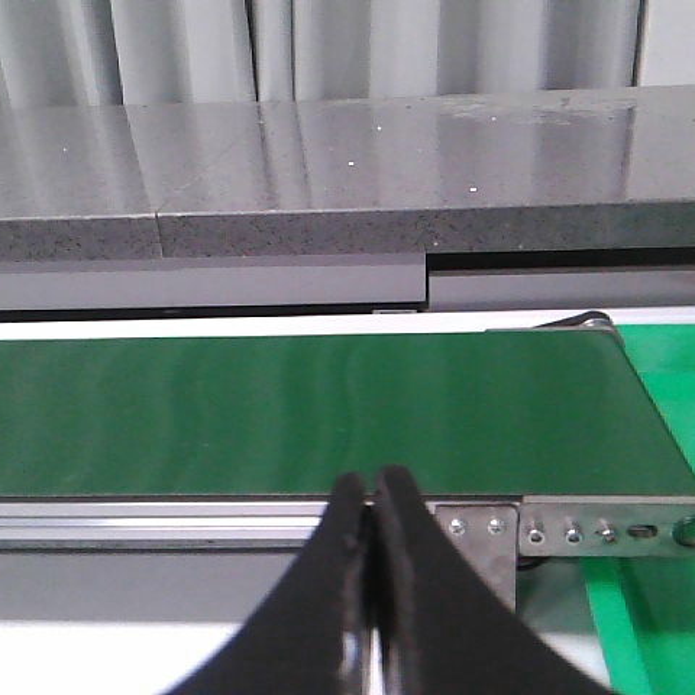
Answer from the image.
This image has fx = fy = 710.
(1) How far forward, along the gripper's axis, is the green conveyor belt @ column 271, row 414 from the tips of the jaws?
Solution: The green conveyor belt @ column 271, row 414 is 21.8 cm ahead.
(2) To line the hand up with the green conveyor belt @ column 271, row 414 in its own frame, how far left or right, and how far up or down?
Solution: It's 5.0 cm to the left and 9.2 cm down.
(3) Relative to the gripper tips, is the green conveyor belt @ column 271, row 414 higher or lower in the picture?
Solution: The green conveyor belt @ column 271, row 414 is higher in the picture.
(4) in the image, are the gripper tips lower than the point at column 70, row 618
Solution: No.
